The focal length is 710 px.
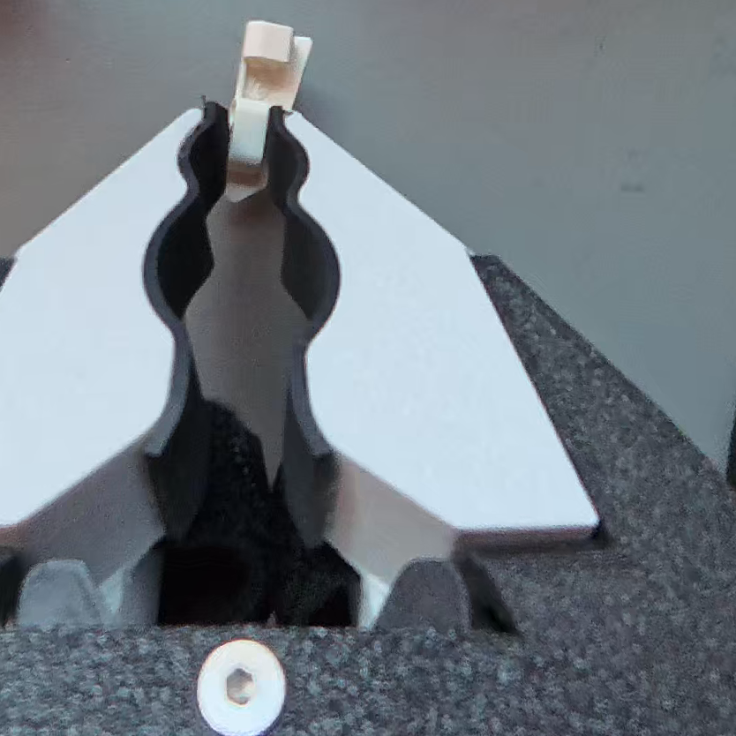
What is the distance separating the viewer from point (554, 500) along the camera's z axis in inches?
2.94

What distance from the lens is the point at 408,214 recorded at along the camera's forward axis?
0.105 meters

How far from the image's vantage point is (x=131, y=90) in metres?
0.145

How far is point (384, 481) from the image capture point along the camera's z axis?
0.241 ft

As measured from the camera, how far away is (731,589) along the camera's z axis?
0.072 metres

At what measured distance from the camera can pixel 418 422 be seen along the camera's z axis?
0.079m

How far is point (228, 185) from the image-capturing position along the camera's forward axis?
5.77 inches

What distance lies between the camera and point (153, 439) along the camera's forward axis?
0.072m

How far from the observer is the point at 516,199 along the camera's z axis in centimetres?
16.6
